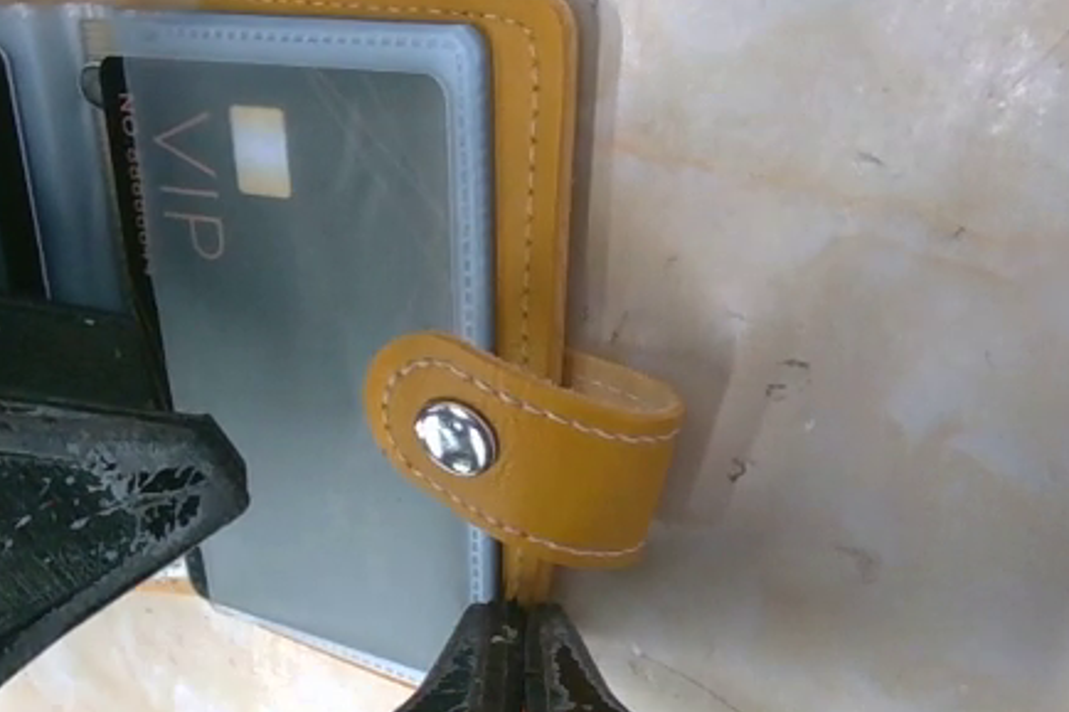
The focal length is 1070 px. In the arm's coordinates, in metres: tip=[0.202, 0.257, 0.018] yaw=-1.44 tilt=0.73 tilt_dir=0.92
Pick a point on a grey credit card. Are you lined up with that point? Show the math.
Grey credit card: at (299, 129)
Spot straight below the gripper: (545, 604)
Offset right in the picture ≈ -0.027 m
Offset up in the picture ≈ 0.064 m
Picture right, in the arm's axes = (cos(yaw), sin(yaw)) = (cos(-1.44), sin(-1.44)) = (0.130, -0.991)
Picture up, in the arm's axes = (-sin(yaw), cos(yaw)) = (0.991, 0.130)
Move = offset right · picture right + offset up · picture up = -0.027 · (0.130, -0.991) + 0.064 · (0.991, 0.130) = (0.060, 0.035) m
Goal = tip + move = (0.202, 0.257) + (0.060, 0.035) = (0.262, 0.292) m
Length of the move = √(0.060² + 0.035²) = 0.069 m
Lined up (within 0.02 m)? 0.069 ≥ 0.02, so no
